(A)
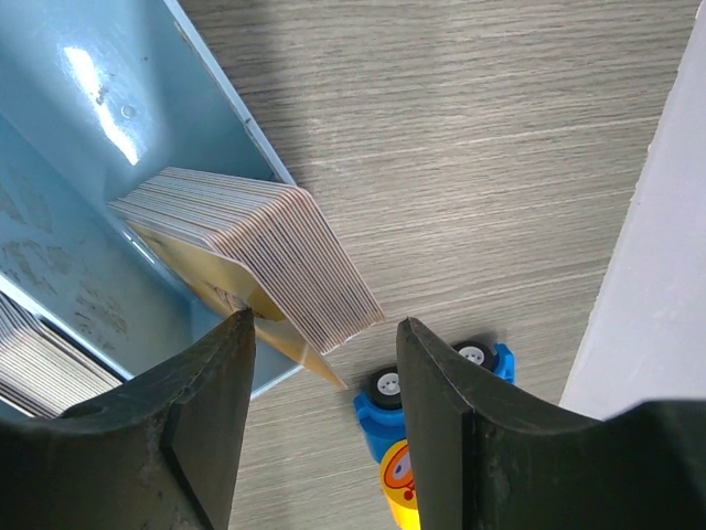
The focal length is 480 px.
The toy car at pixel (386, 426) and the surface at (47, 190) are 0.200 m apart.
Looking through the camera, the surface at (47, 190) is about 0.140 m away.
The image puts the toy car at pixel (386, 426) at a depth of 0.264 m.
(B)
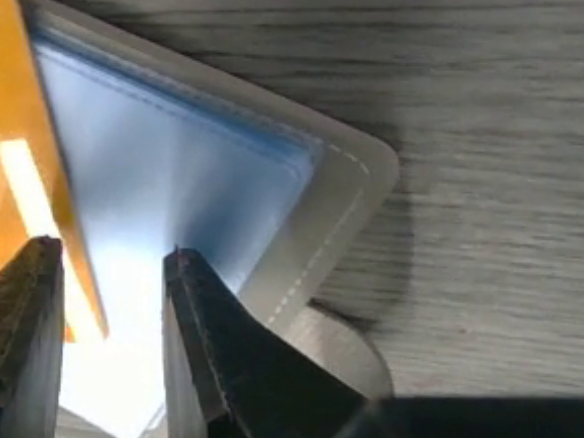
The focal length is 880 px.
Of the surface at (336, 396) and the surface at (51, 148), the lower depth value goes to the surface at (336, 396).
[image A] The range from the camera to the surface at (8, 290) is 0.101 m.
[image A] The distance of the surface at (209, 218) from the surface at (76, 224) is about 0.059 m.
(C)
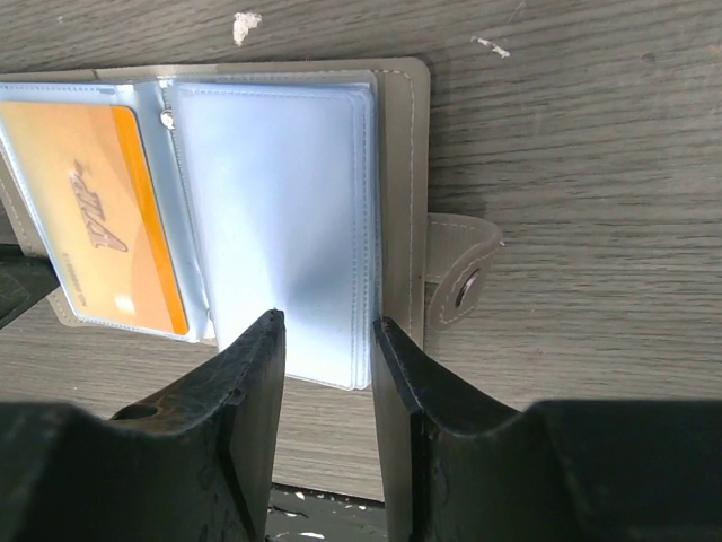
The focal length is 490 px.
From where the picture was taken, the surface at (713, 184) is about 0.119 m away.
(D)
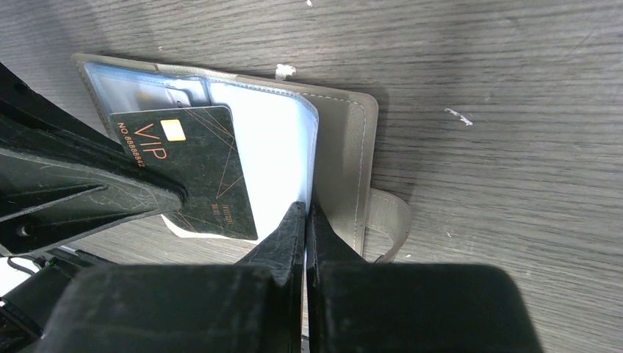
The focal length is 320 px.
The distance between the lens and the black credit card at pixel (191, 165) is 0.157 m.
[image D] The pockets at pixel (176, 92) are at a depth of 0.143 m.
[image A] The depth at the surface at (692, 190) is 0.248 m.
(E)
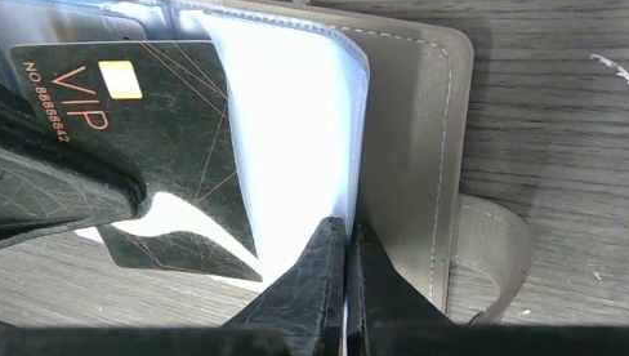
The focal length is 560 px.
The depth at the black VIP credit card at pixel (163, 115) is 0.152 m.
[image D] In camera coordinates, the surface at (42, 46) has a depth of 0.180 m.
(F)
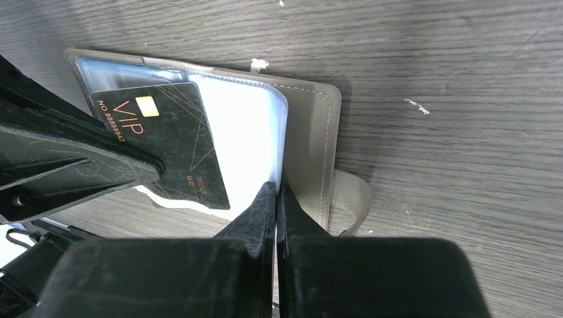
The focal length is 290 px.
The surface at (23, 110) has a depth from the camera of 0.133 m.
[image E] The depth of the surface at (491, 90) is 0.113 m.
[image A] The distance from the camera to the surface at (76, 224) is 0.143 m.
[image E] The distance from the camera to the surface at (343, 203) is 0.145 m.
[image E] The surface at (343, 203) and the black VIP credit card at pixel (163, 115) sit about 0.054 m from each other.
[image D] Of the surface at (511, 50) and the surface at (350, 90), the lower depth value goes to the surface at (511, 50).
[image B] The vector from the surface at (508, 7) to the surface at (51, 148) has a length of 0.069 m.
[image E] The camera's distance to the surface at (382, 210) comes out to 0.141 m.
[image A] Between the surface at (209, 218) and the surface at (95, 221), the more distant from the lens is the surface at (95, 221).
